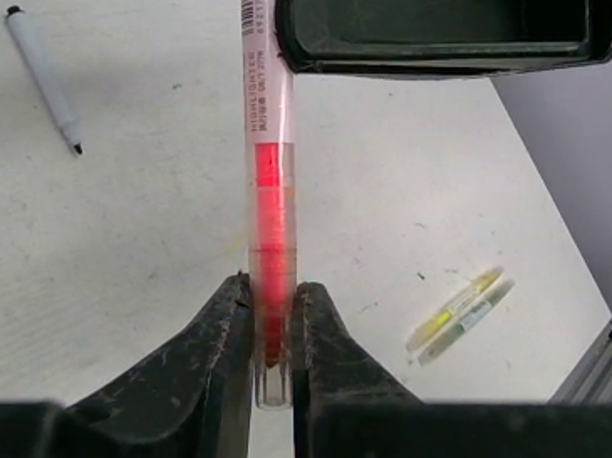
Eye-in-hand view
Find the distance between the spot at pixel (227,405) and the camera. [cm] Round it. 10 cm
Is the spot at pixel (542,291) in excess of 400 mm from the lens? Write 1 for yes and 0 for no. 1
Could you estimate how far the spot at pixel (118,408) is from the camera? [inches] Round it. 3 in
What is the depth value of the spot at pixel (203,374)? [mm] 91 mm
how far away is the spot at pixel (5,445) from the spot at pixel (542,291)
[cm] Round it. 64 cm
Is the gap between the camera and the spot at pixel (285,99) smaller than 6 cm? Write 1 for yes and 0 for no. 0
